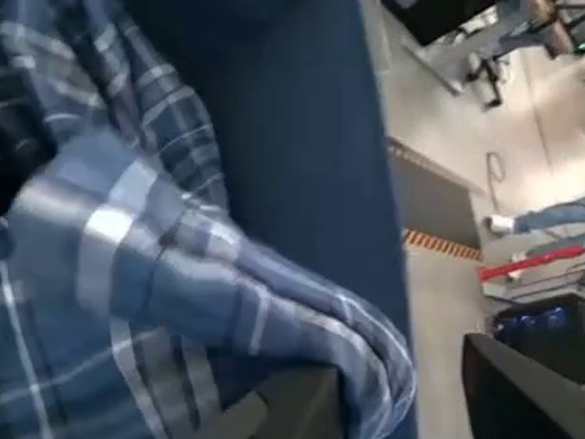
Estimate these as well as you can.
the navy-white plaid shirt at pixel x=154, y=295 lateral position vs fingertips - 4.6 cm left
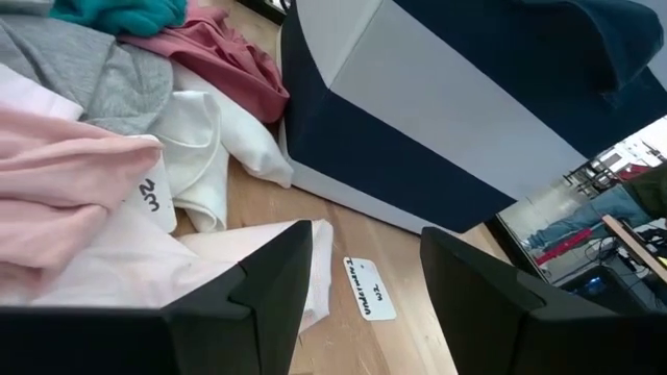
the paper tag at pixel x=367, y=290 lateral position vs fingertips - 1.7 cm right
